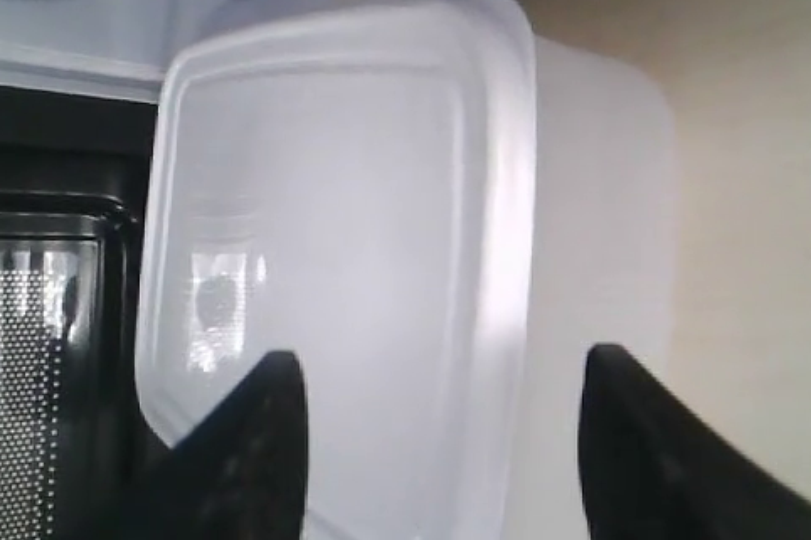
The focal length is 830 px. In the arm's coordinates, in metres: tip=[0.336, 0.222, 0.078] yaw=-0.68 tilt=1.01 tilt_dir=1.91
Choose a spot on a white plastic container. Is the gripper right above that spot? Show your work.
White plastic container: pixel (328, 288)
Spot straight below the gripper: (774, 371)
Offset right in the image: about -0.072 m
Offset up in the image: about 0.015 m
Image right, in the arm's axes = (cos(yaw), sin(yaw)) = (cos(-0.68), sin(-0.68)) = (0.778, -0.629)
Image up, in the arm's axes = (-sin(yaw), cos(yaw)) = (0.629, 0.778)
Move = offset right * image right + offset up * image up = -0.072 * (0.778, -0.629) + 0.015 * (0.629, 0.778) = (-0.047, 0.057) m
Goal = tip + move = (0.336, 0.222) + (-0.047, 0.057) = (0.289, 0.279) m
Length of the move = sqrt((-0.047)^2 + 0.057^2) = 0.074 m
Lined up (within 0.02 m)? 0.074 >= 0.02, so no
